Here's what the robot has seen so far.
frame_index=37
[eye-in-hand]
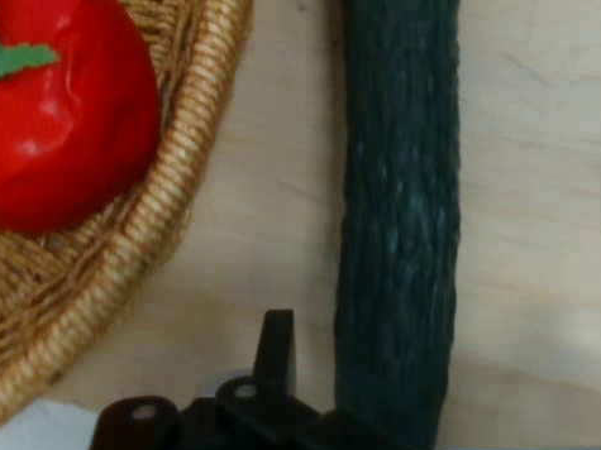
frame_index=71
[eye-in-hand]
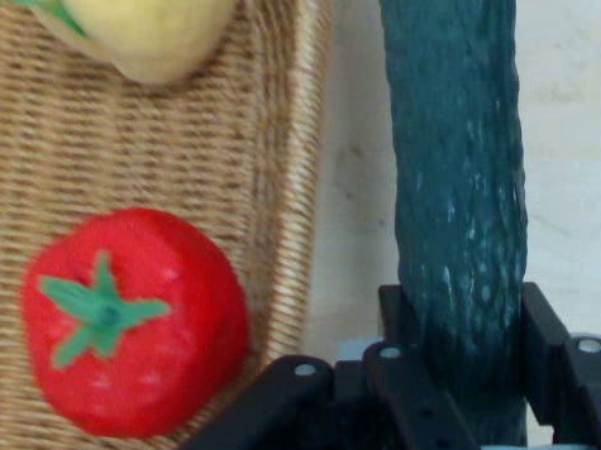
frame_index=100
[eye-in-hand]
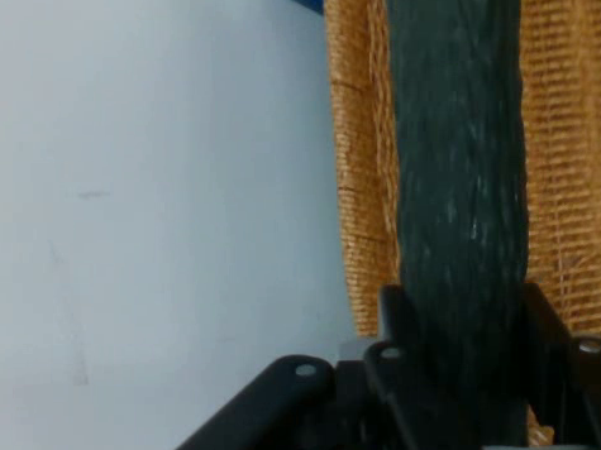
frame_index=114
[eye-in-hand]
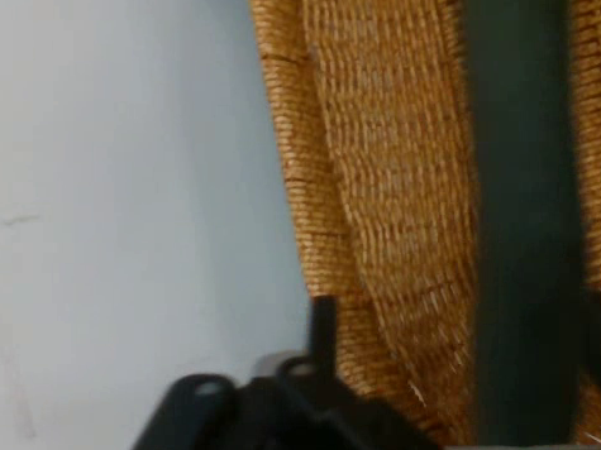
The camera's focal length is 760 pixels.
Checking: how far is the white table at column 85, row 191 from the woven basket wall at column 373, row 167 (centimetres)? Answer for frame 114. 17.0 cm
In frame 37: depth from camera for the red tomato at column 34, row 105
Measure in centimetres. It's roughly 20.9 cm from the lens.
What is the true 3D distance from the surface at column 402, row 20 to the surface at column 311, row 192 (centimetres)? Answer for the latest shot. Close to 8.0 cm.
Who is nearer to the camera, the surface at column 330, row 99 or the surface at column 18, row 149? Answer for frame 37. The nearer one is the surface at column 18, row 149.
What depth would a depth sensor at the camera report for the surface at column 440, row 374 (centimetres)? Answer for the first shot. 21.9 cm.
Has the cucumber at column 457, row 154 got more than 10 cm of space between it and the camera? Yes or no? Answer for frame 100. Yes
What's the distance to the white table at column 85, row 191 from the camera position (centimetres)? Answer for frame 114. Depth: 39.1 cm.
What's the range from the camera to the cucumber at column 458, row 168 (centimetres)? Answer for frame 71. Approximately 17.5 cm.
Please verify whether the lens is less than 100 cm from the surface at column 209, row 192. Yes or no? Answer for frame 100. Yes
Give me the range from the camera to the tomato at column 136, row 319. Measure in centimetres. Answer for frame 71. I'd estimate 25.6 cm.
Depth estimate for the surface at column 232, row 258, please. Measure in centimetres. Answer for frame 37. It's 26.5 cm away.
